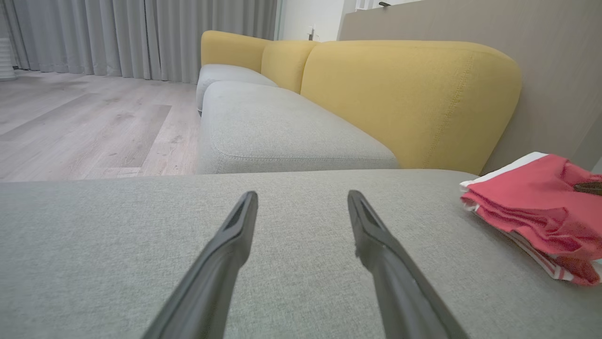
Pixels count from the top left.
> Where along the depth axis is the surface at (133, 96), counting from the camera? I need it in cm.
In this image, the depth of the surface at (133, 96) is roughly 204.7 cm.
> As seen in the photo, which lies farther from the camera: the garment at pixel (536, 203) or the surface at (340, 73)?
From the camera's viewpoint, the farther of the garment at pixel (536, 203) and the surface at (340, 73) is the surface at (340, 73).
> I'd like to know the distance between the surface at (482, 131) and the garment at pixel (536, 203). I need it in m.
In the real scene, the surface at (482, 131) and the garment at pixel (536, 203) are separated by 0.517 m, point to point.
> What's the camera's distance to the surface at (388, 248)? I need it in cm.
The surface at (388, 248) appears at a camera distance of 7.3 cm.
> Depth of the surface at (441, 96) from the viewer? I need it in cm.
The depth of the surface at (441, 96) is 62.5 cm.
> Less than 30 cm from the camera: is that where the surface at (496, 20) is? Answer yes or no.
No.
